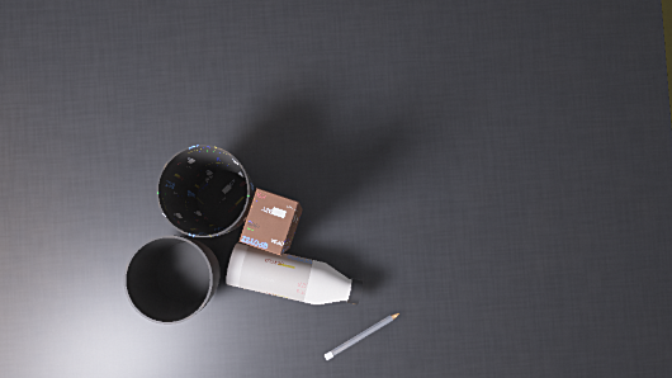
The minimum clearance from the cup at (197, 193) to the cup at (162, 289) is 0.010 m.
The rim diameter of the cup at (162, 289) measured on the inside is 0.090 m.
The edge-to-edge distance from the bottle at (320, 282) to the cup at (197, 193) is 0.017 m.
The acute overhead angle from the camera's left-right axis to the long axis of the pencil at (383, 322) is 31 degrees.
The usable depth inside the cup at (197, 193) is 0.110 m.
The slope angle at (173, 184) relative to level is 87 degrees.
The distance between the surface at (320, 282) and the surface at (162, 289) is 0.199 m.
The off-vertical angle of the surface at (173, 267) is 90 degrees.
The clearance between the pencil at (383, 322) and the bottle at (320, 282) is 0.040 m.
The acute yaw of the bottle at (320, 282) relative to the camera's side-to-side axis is 13 degrees.
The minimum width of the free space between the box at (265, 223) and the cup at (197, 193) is 0.010 m.
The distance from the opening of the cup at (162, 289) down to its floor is 0.072 m.
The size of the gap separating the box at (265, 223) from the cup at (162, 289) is 0.051 m.
